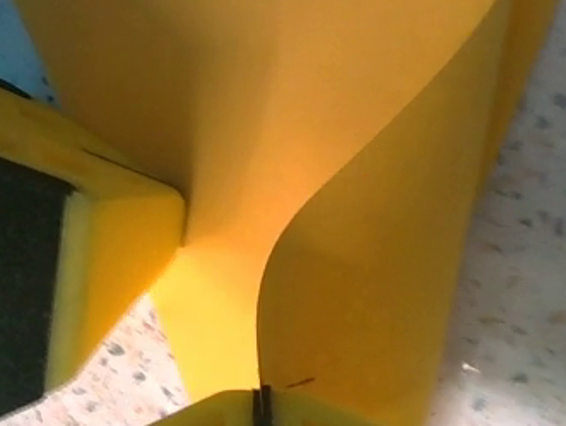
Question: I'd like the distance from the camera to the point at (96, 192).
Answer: Around 9.8 cm

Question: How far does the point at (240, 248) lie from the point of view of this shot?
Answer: Around 12.5 cm

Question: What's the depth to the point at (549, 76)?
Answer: Around 9.6 cm

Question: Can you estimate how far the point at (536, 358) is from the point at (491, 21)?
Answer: Around 5.2 cm

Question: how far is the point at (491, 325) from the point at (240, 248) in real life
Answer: Around 4.6 cm

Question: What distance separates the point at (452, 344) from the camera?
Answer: Around 11.2 cm

